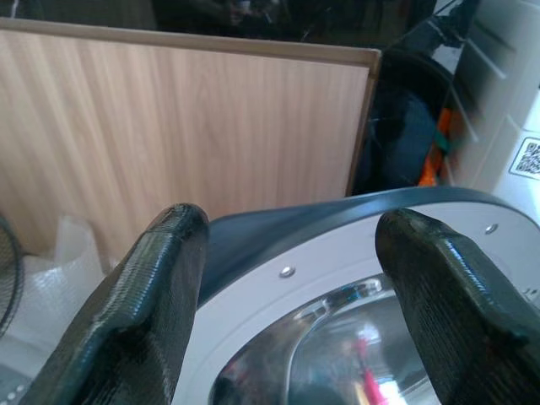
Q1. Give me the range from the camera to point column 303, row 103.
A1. about 53.3 centimetres

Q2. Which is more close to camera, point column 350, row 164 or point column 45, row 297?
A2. point column 350, row 164

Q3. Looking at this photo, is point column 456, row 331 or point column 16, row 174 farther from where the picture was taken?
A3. point column 16, row 174

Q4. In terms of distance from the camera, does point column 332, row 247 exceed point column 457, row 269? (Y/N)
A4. Y

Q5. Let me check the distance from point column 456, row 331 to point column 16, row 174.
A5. about 107.8 centimetres

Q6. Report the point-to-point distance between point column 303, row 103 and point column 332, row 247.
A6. about 33.1 centimetres

